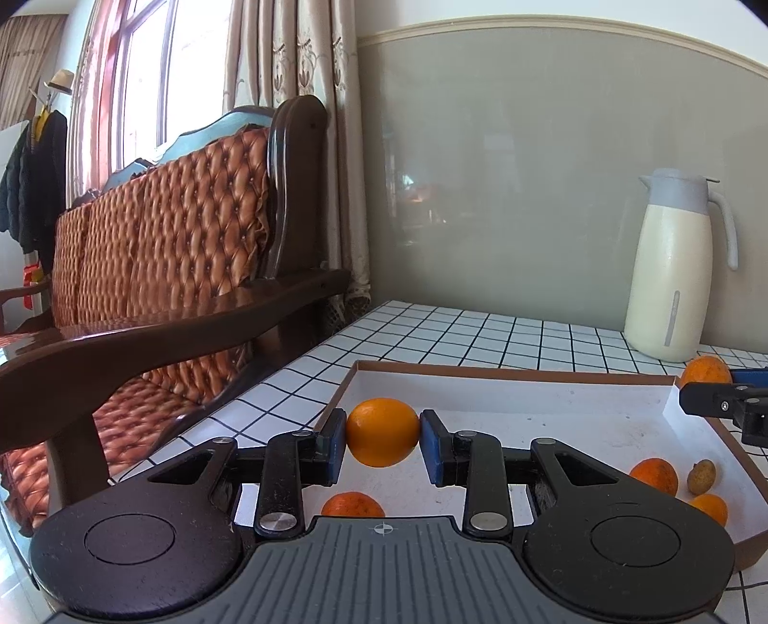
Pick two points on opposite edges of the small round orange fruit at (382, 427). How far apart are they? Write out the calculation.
True size ≈ 2.8 cm
Opposite edges: (382, 398), (382, 466)
Size in the image = 466 - 398 = 68 px
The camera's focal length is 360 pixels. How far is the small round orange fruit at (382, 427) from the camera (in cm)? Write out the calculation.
Distance from the camera = focal length * true size / size in the image = 360 * 2.8 / 68 = 14.8 cm
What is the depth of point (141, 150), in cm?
122.9
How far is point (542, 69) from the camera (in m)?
0.46
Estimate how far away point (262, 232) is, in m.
0.56
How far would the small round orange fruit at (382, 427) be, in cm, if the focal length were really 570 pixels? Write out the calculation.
Distance from the camera = focal length * true size / size in the image = 570 * 2.8 / 68 = 23.5 cm
